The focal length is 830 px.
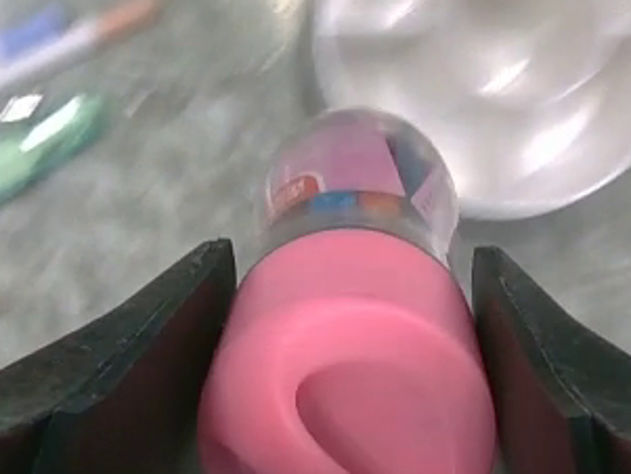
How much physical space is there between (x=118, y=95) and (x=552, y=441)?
1.136 feet

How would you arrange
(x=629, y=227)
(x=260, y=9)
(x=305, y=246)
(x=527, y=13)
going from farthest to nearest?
(x=629, y=227)
(x=260, y=9)
(x=527, y=13)
(x=305, y=246)

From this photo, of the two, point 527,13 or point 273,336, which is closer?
point 273,336

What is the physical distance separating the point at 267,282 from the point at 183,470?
0.029 m

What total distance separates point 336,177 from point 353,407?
61 millimetres

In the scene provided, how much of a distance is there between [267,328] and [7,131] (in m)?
0.313

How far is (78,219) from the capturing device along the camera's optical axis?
401 mm

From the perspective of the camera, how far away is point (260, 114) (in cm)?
40.1

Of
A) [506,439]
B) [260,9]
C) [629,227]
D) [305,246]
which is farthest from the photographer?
[629,227]

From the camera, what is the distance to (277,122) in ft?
1.319

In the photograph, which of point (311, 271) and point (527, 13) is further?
point (527, 13)

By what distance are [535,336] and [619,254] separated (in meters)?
0.355

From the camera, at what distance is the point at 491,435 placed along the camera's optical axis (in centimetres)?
11.7

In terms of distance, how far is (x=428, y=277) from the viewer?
127mm

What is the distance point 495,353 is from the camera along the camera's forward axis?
4.60 inches

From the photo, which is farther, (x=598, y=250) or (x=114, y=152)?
(x=598, y=250)

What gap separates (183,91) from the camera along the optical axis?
39.7 centimetres

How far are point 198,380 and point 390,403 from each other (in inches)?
1.13

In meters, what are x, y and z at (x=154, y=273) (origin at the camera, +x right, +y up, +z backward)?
(-0.077, -0.017, -0.407)

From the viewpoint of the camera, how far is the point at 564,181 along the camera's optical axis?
364mm

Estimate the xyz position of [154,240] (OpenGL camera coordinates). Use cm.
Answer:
(-7.7, -0.1, -40.5)

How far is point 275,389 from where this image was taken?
11.4cm

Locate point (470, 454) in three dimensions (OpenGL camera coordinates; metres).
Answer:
(0.021, -0.030, -0.114)
